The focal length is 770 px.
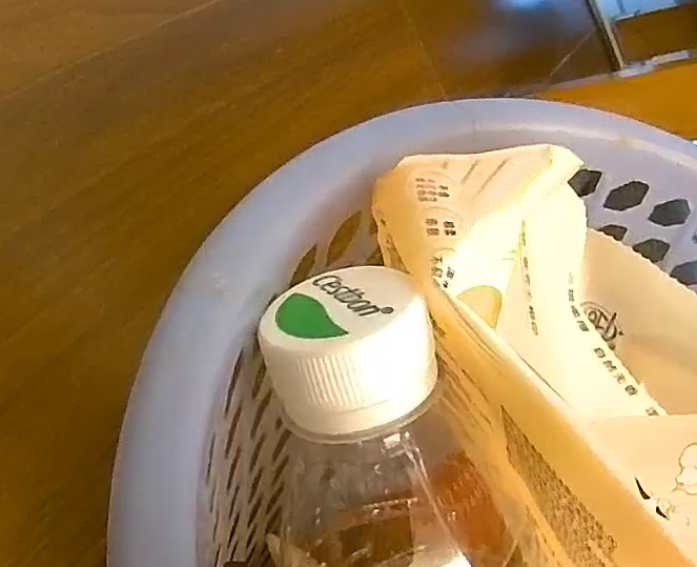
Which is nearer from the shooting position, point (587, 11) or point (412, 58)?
point (412, 58)

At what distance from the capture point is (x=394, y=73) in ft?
1.110

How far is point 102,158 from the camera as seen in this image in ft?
0.713

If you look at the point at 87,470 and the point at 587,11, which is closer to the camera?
the point at 87,470

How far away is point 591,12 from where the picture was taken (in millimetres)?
650

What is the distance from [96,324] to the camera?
20.7 cm

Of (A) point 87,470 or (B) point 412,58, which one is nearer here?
(A) point 87,470

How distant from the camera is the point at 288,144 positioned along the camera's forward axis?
0.275 metres

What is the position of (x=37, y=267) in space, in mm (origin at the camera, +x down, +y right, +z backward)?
(-5, -83, -197)

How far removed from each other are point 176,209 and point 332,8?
0.427ft

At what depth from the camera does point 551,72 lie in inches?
20.15

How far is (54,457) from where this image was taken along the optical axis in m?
0.190

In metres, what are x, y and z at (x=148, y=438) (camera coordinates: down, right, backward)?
(0.019, -0.025, -0.094)

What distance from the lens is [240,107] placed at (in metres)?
0.260

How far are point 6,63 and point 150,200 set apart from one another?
0.195 ft

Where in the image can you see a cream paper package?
(605, 423)

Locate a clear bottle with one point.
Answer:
[373, 465]

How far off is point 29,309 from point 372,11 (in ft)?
0.703

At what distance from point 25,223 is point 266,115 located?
0.102m
